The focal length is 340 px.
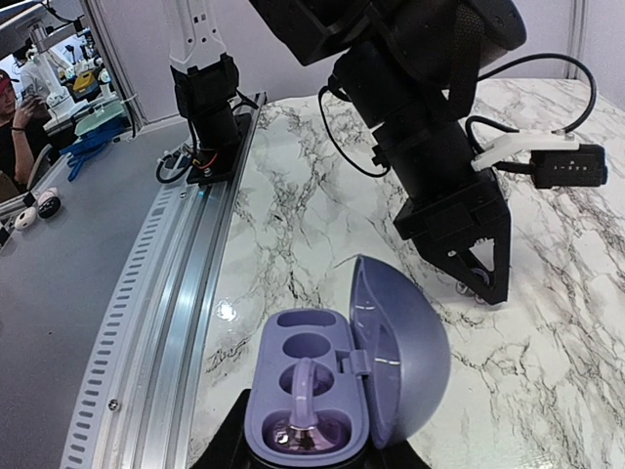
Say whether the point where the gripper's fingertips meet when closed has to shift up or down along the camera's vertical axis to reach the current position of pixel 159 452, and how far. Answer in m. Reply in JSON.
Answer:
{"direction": "down", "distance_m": 0.110}

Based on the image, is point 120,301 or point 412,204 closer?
point 412,204

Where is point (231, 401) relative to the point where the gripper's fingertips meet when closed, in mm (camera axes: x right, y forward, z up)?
(-53, 125, -70)

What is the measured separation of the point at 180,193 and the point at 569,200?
48.1cm

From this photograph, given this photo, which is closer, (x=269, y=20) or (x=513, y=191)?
(x=269, y=20)

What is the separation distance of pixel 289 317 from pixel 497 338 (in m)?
0.188

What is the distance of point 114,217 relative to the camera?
16.96 inches

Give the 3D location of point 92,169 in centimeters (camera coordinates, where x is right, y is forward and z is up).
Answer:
(-43.2, 58.7, 12.8)

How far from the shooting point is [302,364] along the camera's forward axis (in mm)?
78

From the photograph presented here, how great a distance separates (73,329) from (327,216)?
301mm

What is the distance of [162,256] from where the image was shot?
1.149ft

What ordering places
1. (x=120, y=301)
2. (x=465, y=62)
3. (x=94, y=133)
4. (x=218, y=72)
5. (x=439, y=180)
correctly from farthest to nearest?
(x=94, y=133)
(x=218, y=72)
(x=120, y=301)
(x=439, y=180)
(x=465, y=62)

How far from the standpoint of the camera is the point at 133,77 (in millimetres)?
609

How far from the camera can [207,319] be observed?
0.912ft

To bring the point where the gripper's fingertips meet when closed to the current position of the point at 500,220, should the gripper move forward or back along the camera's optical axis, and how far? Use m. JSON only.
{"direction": "forward", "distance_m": 0.087}

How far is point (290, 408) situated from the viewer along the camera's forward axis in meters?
0.067

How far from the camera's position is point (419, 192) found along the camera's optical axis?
0.681 feet

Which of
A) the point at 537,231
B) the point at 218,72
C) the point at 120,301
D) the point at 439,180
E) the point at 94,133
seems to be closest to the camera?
the point at 439,180

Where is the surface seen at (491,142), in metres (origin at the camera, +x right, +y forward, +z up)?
(0.124, 0.194, 0.059)

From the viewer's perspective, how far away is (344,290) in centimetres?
27.3

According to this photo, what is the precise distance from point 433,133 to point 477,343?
150mm

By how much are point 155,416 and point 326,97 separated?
21.93 inches

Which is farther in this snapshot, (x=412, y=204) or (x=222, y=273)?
(x=222, y=273)

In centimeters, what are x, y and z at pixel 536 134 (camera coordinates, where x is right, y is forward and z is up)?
(14.1, 16.6, 6.0)

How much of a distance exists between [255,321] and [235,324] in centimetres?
1.7

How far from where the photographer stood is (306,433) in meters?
0.063

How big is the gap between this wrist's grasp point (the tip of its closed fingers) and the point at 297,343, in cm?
2.0
